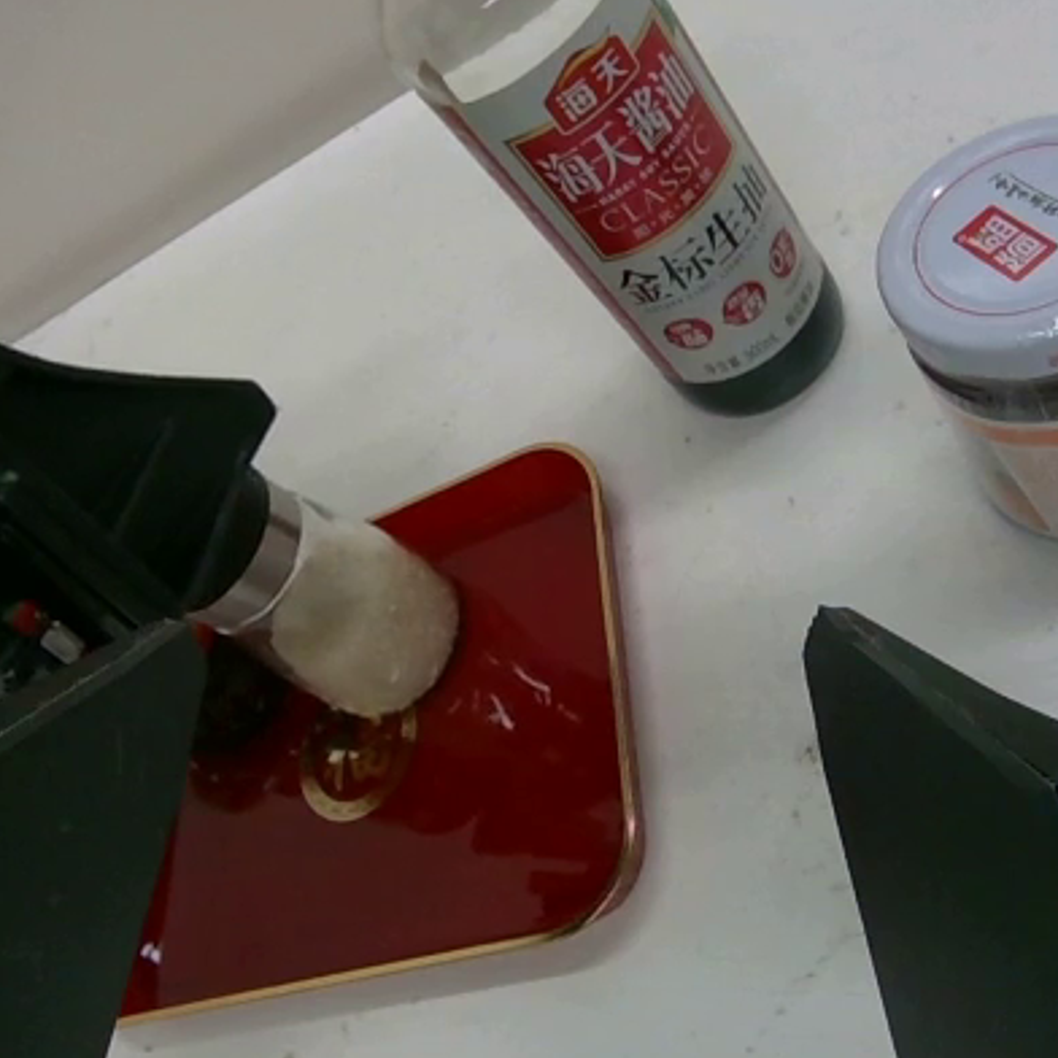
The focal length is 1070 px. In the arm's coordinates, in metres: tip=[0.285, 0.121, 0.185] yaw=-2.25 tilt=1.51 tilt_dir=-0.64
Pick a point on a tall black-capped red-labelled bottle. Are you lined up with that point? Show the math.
Tall black-capped red-labelled bottle: pixel (527, 20)
Spot straight below the gripper: (907, 905)
Offset right in the picture ≈ 0.005 m, after correcting for the viewing angle (in raw pixels, the point is left of the landing spot)
Offset up in the picture ≈ 0.159 m
Picture right, in the arm's axes = (cos(yaw), sin(yaw)) = (cos(-2.25), sin(-2.25)) = (-0.628, -0.778)
Picture up, in the arm's axes = (-sin(yaw), cos(yaw)) = (0.778, -0.628)
Move = offset right × picture right + offset up × picture up = 0.005 × (-0.628, -0.778) + 0.159 × (0.778, -0.628) = (0.121, -0.104) m
New position = tip + move = (0.285, 0.121) + (0.121, -0.104) = (0.406, 0.017) m
Distance to move = √(0.121² + (-0.104)²) = 0.160 m
Lined up (within 0.02 m)? 0.160 ≥ 0.02, so no
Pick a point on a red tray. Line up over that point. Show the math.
Red tray: pixel (349, 848)
Spot straight below the gripper: (907, 905)
Offset right in the picture ≈ -0.184 m
Offset up in the picture ≈ 0.048 m
Picture right, in the arm's axes = (cos(yaw), sin(yaw)) = (cos(-2.25), sin(-2.25)) = (-0.628, -0.778)
Picture up, in the arm's axes = (-sin(yaw), cos(yaw)) = (0.778, -0.628)
Move = offset right × picture right + offset up × picture up = -0.184 × (-0.628, -0.778) + 0.048 × (0.778, -0.628) = (0.153, 0.113) m
New position = tip + move = (0.285, 0.121) + (0.153, 0.113) = (0.438, 0.234) m
Distance to move = √(0.153² + 0.113²) = 0.190 m
Already lined up (within 0.02 m)? 0.190 ≥ 0.02, so no
